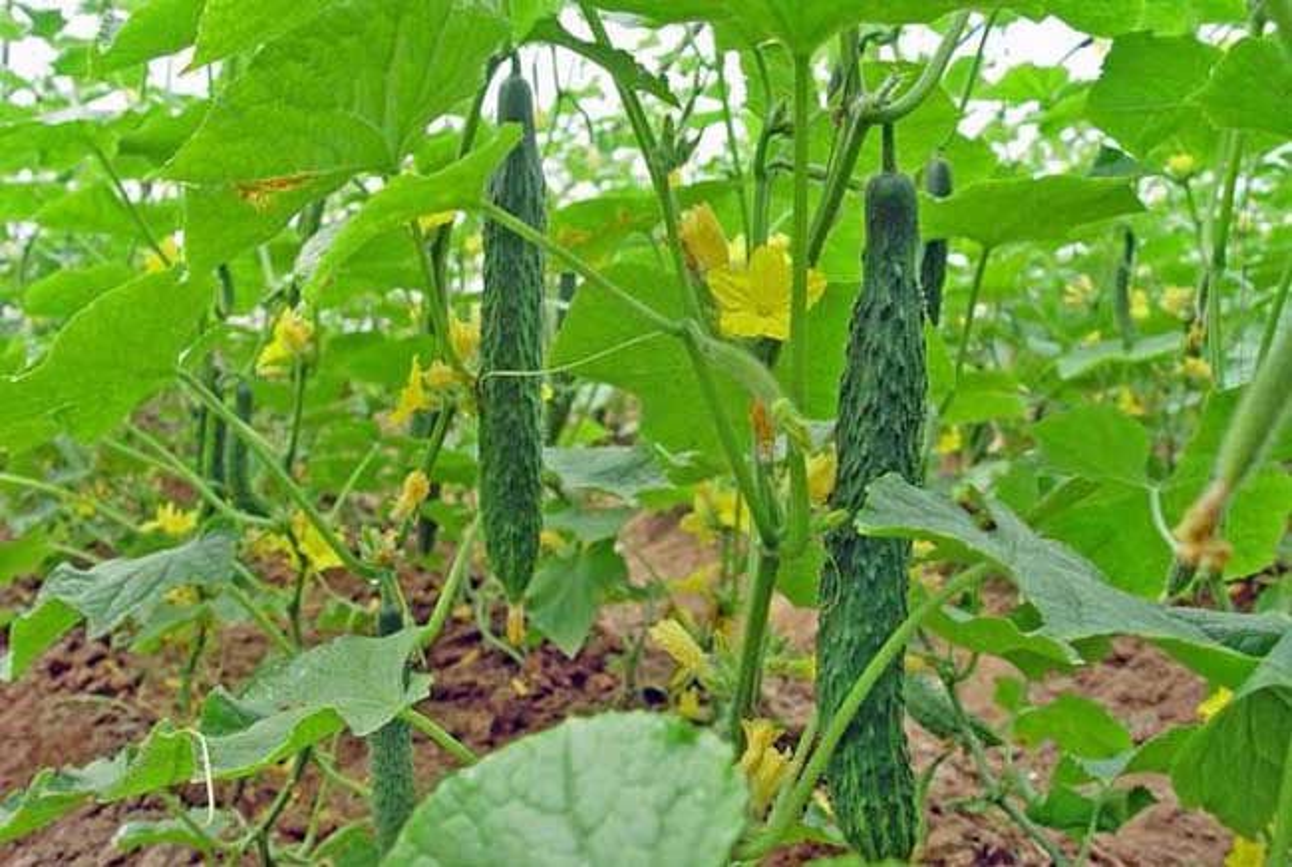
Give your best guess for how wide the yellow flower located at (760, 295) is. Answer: 5.3 cm
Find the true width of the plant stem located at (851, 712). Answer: 0.8 cm
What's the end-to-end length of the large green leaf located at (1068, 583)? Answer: 18.6 cm
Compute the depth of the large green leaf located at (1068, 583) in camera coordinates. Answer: 101.7 cm
